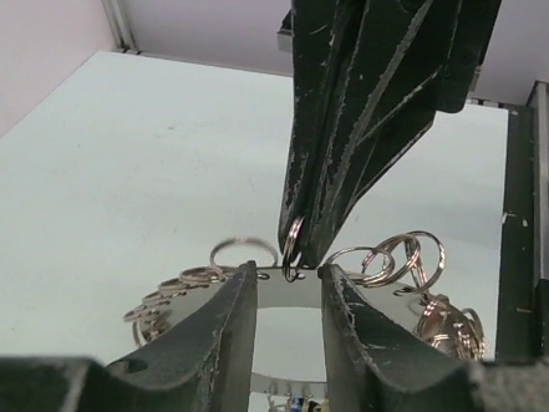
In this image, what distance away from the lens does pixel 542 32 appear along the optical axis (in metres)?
0.699

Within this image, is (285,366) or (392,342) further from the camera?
(285,366)

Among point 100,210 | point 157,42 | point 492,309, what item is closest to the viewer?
point 492,309

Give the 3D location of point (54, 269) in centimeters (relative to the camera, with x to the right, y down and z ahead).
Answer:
(-25.1, 7.3, 56.0)

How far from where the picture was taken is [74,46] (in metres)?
0.852

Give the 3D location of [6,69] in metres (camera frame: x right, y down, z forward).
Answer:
(-0.393, -0.201, 0.729)

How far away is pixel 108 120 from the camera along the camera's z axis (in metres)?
0.758

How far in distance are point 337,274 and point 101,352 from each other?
417mm

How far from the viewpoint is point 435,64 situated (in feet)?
0.520

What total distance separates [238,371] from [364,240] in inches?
18.62

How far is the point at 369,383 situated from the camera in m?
0.062

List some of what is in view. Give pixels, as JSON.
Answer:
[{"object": "small ring", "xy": [288, 268]}]

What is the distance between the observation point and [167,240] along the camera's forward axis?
1.897 feet

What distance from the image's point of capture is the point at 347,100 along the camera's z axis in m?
0.136

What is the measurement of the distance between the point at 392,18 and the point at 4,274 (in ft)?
1.844

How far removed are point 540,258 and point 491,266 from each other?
0.186 ft

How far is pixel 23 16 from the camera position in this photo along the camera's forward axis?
738 millimetres

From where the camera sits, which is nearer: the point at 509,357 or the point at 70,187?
the point at 509,357
